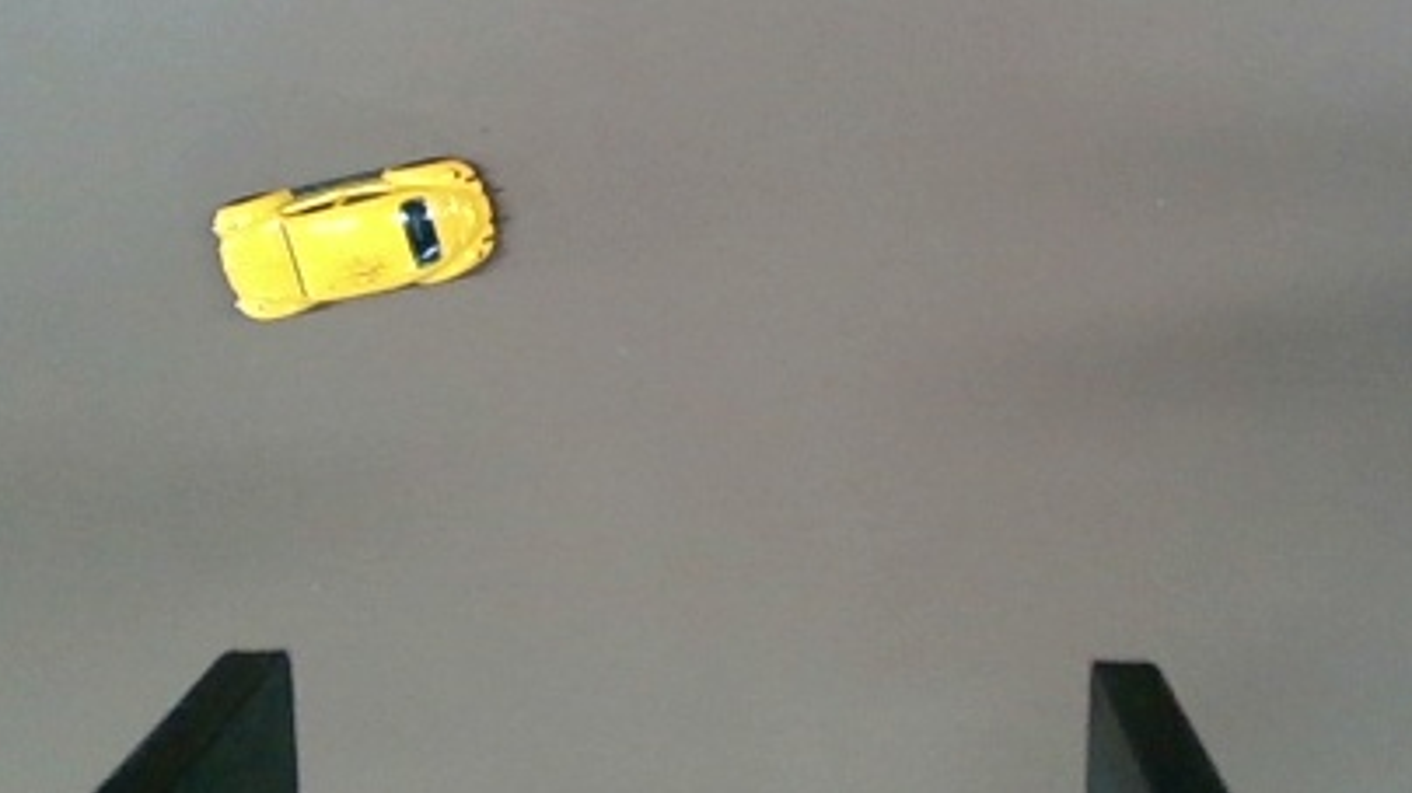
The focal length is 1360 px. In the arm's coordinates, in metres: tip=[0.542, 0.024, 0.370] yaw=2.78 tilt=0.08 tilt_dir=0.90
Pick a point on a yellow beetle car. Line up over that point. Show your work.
Yellow beetle car: at (358, 235)
Going straight down, the gripper lands at: (776, 170)
Offset right in the picture: about -0.155 m
Offset up in the picture: about -0.017 m
Picture right, in the arm's axes = (cos(yaw), sin(yaw)) = (cos(2.78), sin(2.78)) = (-0.935, 0.354)
Picture up, in the arm's axes = (-sin(yaw), cos(yaw)) = (-0.354, -0.935)
Move = offset right * picture right + offset up * picture up = -0.155 * (-0.935, 0.354) + (-0.017) * (-0.354, -0.935) = (0.151, -0.039) m
Goal = tip + move = (0.542, 0.024) + (0.151, -0.039) = (0.693, -0.015) m
Length of the move = sqrt(0.151^2 + (-0.039)^2) = 0.156 m
Lined up before moving (within 0.02 m)? 0.156 >= 0.02, so no
